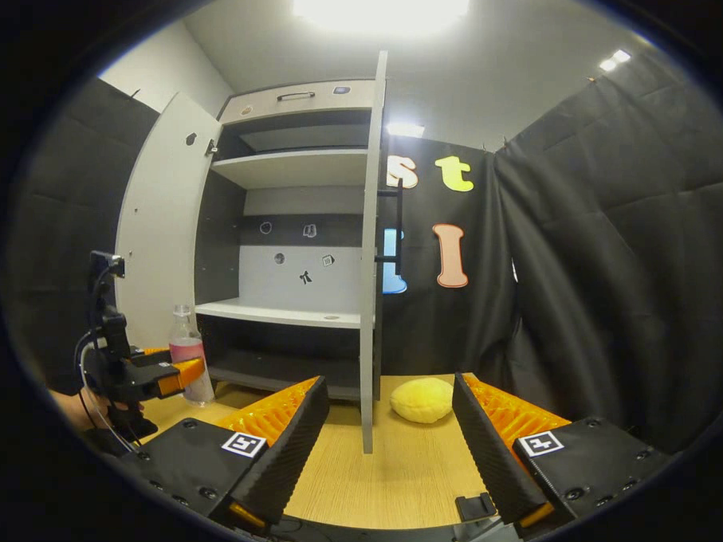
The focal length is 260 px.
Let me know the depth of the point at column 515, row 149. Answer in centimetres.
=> 101.0 cm
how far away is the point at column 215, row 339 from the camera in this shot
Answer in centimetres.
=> 68.2 cm
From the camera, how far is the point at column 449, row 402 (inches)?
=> 23.3 in
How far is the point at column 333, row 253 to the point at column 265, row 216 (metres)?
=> 0.314 m
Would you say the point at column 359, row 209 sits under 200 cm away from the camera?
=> yep
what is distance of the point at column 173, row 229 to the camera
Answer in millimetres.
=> 515 mm
